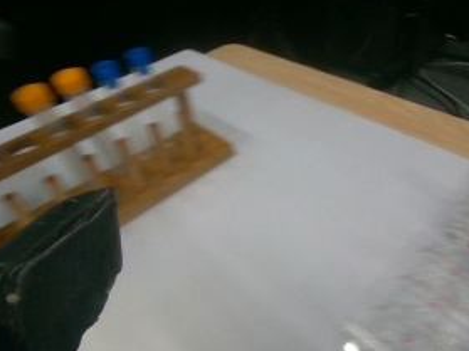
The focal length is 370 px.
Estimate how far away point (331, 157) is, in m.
0.38
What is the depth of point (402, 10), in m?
1.47
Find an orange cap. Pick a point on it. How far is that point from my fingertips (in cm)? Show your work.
Where the fingertips would meet: at (288, 202), depth ~ 11.2 cm
Orange cap: at (31, 98), depth ~ 26.7 cm
Ahead = object depth - fingertip depth = 26.7 - 11.2 = 15.5 cm
Right of the fingertips ~ -17.7 cm
Down from the fingertips ~ -6.7 cm
Straight-line distance = sqrt(ahead**2 + right**2 + down**2) = sqrt(15.5**2 + (-17.7)**2 + (-6.7)**2) = 24.5 cm
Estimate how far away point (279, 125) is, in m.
0.43
